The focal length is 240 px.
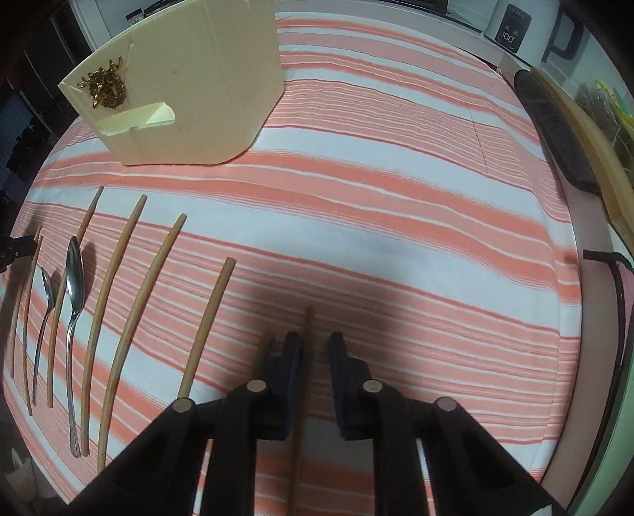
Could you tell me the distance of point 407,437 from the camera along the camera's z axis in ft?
0.164

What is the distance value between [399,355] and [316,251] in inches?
2.89

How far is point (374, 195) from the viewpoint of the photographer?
0.145m

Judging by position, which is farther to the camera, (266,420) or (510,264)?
(510,264)

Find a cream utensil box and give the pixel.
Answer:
(190, 79)

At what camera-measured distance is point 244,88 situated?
122 millimetres

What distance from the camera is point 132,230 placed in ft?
0.478

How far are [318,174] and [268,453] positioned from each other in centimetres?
17.2

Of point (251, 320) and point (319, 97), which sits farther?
point (319, 97)

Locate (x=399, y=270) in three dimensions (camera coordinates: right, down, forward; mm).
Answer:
(49, -2, 131)

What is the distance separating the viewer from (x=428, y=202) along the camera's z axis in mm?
142

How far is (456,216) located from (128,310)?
0.753 feet

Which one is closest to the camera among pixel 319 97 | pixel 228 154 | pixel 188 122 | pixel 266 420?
pixel 266 420

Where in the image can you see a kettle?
(515, 28)

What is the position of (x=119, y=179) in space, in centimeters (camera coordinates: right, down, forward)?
(-18.5, -9.0, 16.4)

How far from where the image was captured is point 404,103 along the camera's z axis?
0.175 m

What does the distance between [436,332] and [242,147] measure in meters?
0.177

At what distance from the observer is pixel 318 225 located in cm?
14.1

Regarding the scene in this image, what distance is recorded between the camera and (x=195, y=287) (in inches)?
5.25
